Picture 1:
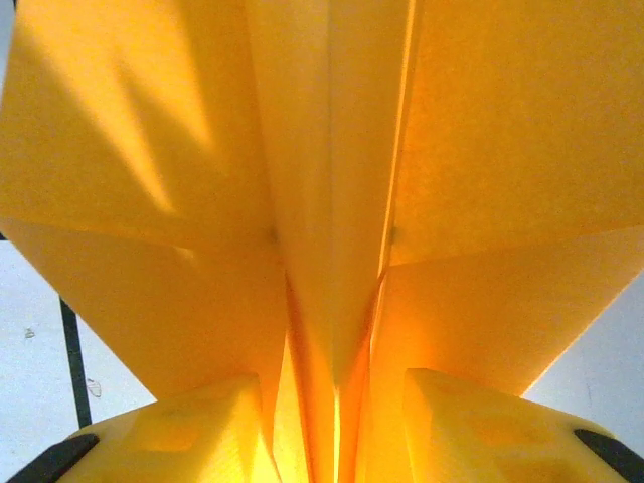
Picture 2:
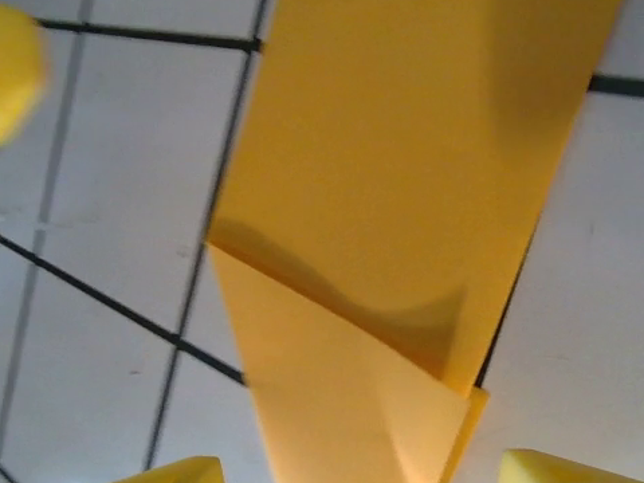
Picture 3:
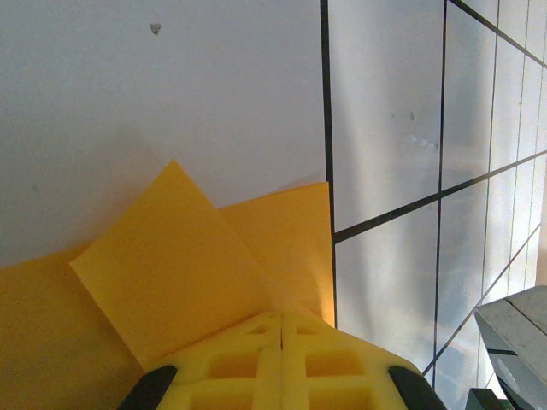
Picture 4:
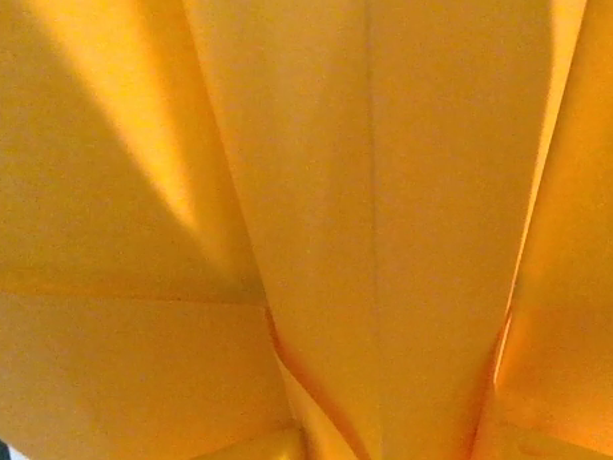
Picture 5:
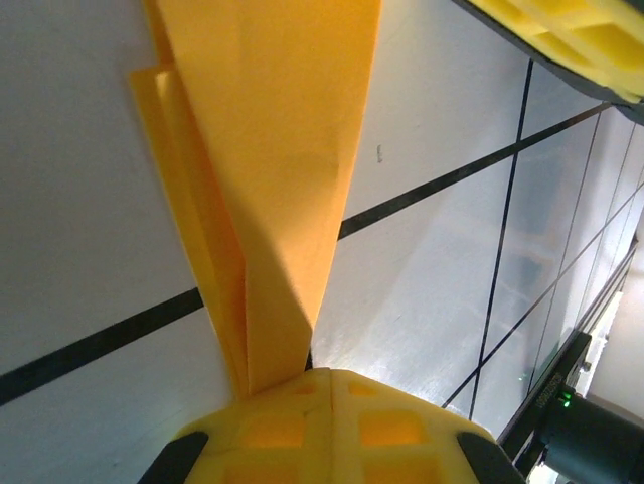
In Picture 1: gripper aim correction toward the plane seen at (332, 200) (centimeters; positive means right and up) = [0.0, 4.2]
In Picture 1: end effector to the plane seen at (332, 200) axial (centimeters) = 1.5
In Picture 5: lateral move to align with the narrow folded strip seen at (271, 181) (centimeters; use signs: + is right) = -0.9
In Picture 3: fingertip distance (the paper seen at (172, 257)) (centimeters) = 4.0
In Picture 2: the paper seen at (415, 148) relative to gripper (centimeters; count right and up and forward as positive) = [1.5, 4.4, 6.9]
